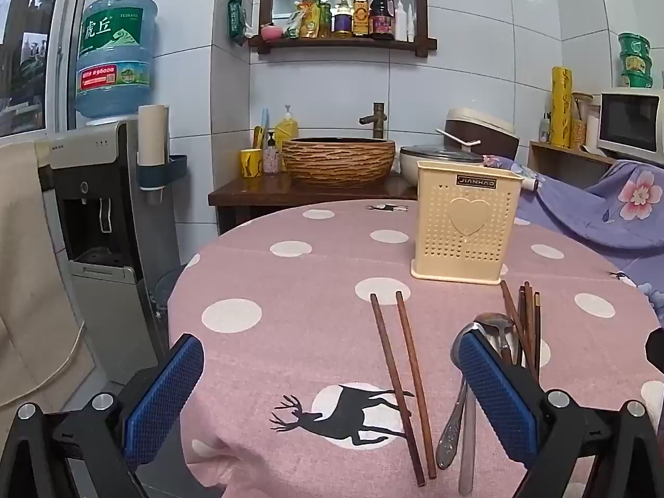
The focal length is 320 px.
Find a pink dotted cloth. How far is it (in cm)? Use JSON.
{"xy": [270, 300], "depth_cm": 38.1}
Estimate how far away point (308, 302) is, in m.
0.379
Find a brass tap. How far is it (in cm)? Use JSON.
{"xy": [377, 117], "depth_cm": 117.5}
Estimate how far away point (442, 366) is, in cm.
27.0
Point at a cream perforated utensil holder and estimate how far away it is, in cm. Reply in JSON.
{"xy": [466, 204], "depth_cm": 38.1}
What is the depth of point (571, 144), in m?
1.039
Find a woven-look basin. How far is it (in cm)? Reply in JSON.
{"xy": [328, 161], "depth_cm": 91.9}
